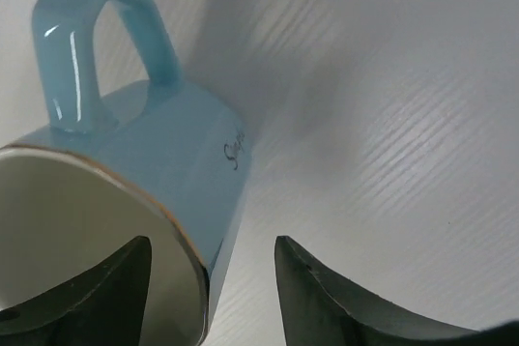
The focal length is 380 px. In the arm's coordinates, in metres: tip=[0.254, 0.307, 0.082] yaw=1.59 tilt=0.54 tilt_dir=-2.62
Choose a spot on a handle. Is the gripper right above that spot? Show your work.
Handle: pixel (68, 8)
Going straight down, the gripper lands at: (247, 181)
Gap right in the picture ≈ -0.026 m
Gap up in the picture ≈ 0.082 m
Picture right, in the arm's axes = (cos(yaw), sin(yaw)) = (cos(1.59), sin(1.59)) = (-0.019, 1.000)
Picture up, in the arm's axes = (-sin(yaw), cos(yaw)) = (-1.000, -0.019)
Move = gap right · picture right + gap up · picture up = -0.026 · (-0.019, 1.000) + 0.082 · (-1.000, -0.019) = (-0.082, -0.028) m
Goal = tip + move = (0.254, 0.307) + (-0.082, -0.028) = (0.172, 0.279) m
Length of the move = √((-0.082)² + (-0.028)²) = 0.087 m
Lined up (within 0.02 m)? 0.087 ≥ 0.02, so no
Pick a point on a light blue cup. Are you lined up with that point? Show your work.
Light blue cup: pixel (12, 211)
Going straight down, the gripper lands at: (247, 181)
Gap right in the picture ≈ -0.056 m
Gap up in the picture ≈ 0.023 m (measured parallel to the ground, though from here the point appears below the landing spot)
Picture right, in the arm's axes = (cos(yaw), sin(yaw)) = (cos(1.59), sin(1.59)) = (-0.019, 1.000)
Picture up, in the arm's axes = (-sin(yaw), cos(yaw)) = (-1.000, -0.019)
Move = gap right · picture right + gap up · picture up = -0.056 · (-0.019, 1.000) + 0.023 · (-1.000, -0.019) = (-0.022, -0.056) m
Goal = tip + move = (0.254, 0.307) + (-0.022, -0.056) = (0.232, 0.251) m
Length of the move = √((-0.022)² + (-0.056)²) = 0.060 m
Lined up (within 0.02 m)? 0.060 ≥ 0.02, so no
